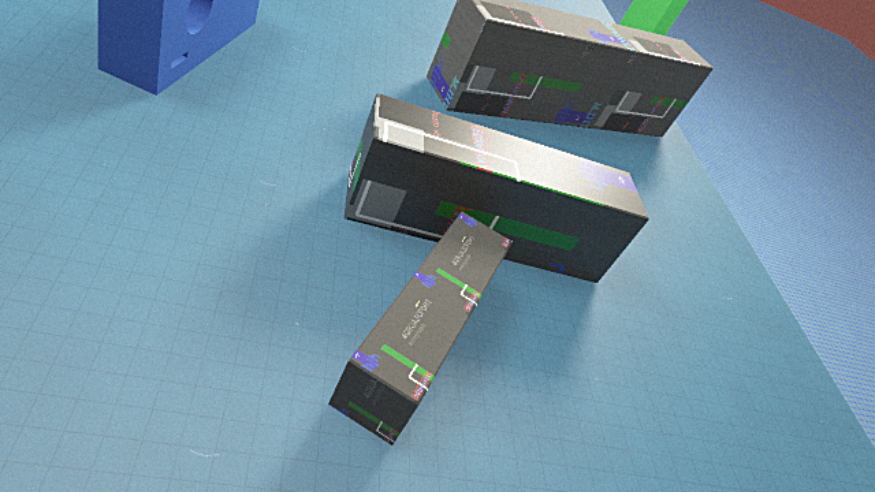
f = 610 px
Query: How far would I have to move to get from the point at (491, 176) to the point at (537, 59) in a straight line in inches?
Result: 7 inches
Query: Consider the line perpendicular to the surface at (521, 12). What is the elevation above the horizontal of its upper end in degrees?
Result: 90°
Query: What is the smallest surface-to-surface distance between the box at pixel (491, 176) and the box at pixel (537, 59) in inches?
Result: 4 inches
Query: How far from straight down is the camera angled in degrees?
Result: 50°
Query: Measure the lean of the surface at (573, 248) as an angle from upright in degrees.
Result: 0°
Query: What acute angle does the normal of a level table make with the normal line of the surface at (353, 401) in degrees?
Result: 90°
